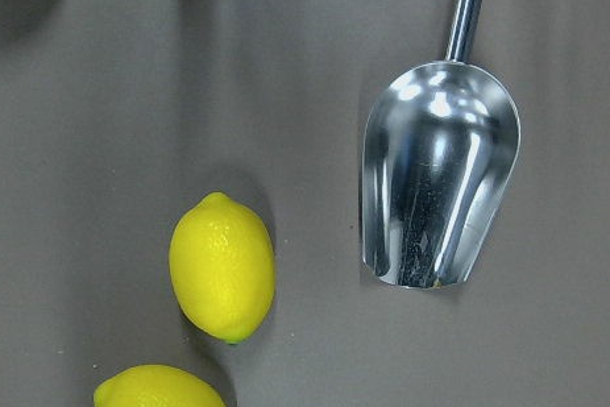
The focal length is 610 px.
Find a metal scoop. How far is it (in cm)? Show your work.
Pixel: (443, 129)
Edge pixels: (394, 81), (518, 125)
Apparent size = sqrt((518 - 394)^2 + (125 - 81)^2) = 132 px
Real size: about 8.2 cm
Distance from the camera = focal length * real size / apparent size = 610 * 8.2 / 132 = 37.9 cm
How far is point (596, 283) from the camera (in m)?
0.421
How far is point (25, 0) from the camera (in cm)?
41.2
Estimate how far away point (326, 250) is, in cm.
41.7
